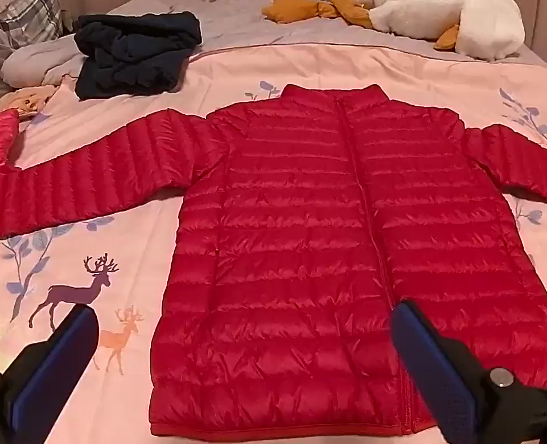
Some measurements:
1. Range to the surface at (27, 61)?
about 704 mm
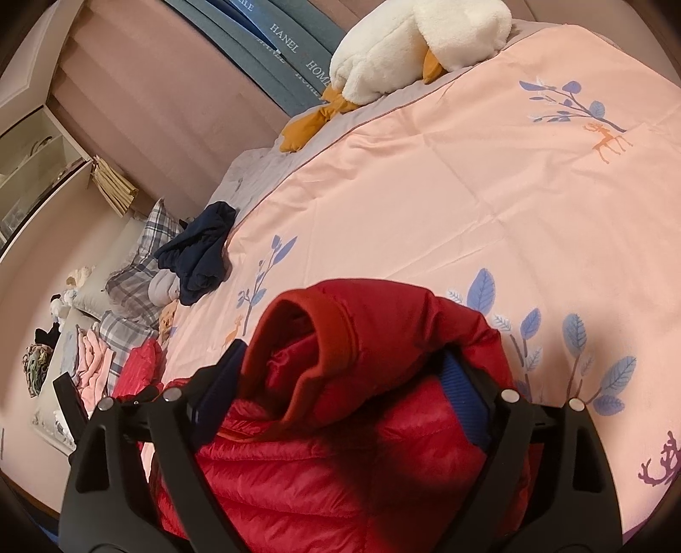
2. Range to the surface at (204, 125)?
about 1070 mm
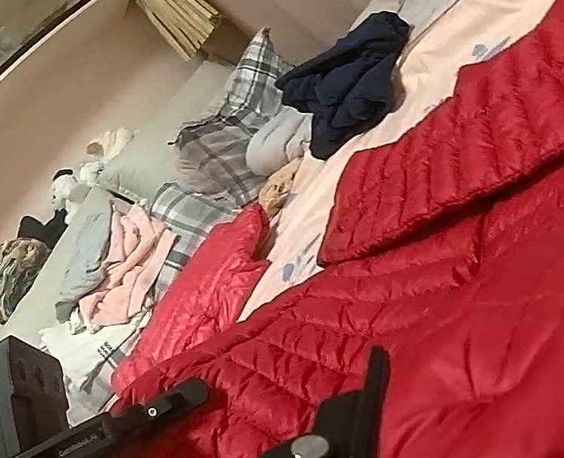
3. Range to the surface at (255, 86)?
about 1482 mm
